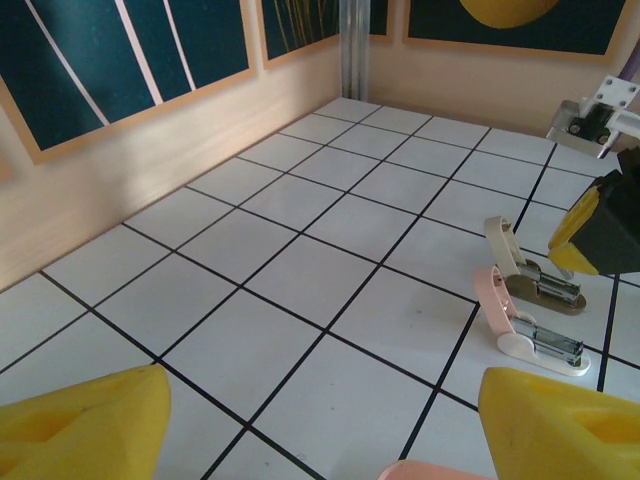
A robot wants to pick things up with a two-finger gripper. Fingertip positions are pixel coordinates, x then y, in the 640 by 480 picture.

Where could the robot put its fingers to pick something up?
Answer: [[537, 379], [545, 322]]

